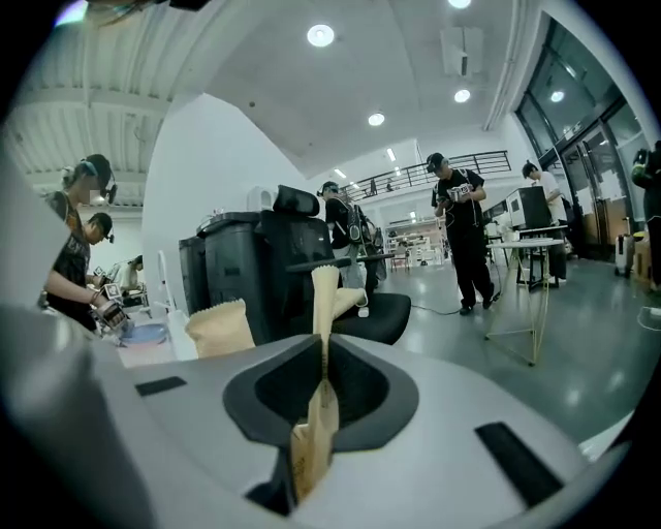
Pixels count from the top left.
<question>distance from camera to pixel (384, 196)?</question>
<answer>509.3 centimetres</answer>
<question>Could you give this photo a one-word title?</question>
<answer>Workshop</answer>
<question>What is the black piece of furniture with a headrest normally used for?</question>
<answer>Sitting on</answer>
<question>Estimate depth: the point @ (322, 310).</question>
<answer>10.7 centimetres</answer>
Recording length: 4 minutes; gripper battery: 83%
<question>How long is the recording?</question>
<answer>The recording is 4 minutes long.</answer>
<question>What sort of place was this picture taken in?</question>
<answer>It was taken in a bright indoor space with white walls and a shiny floor.</answer>
